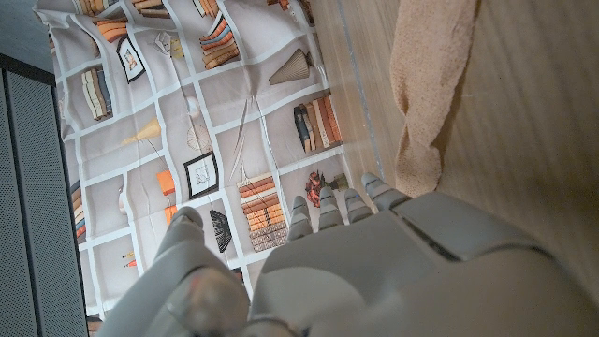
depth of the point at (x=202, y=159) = 612 millimeters
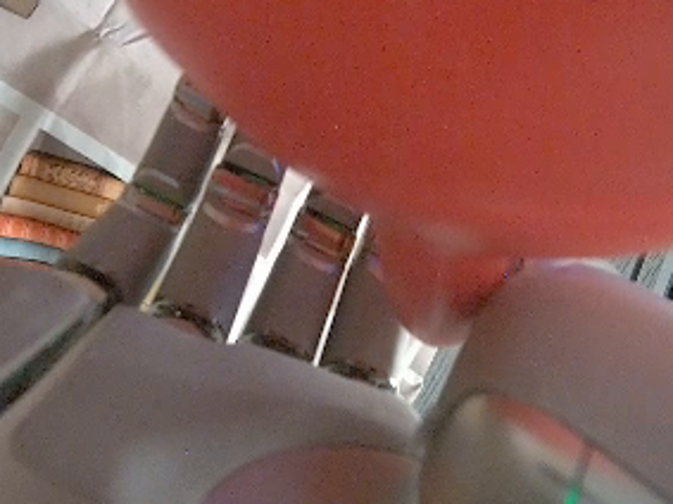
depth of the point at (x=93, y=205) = 517 millimeters
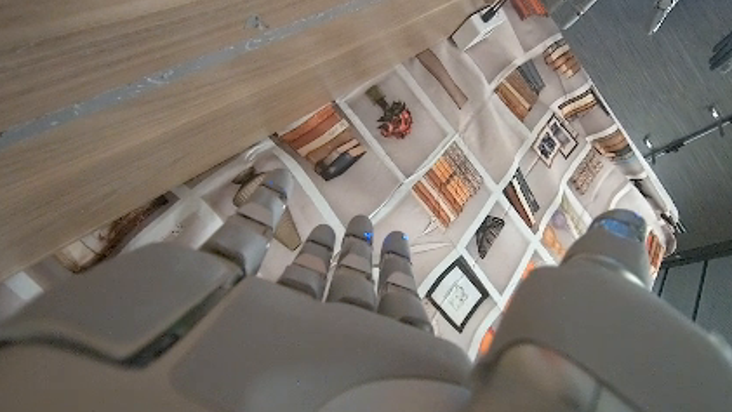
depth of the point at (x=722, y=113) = 1690 millimeters
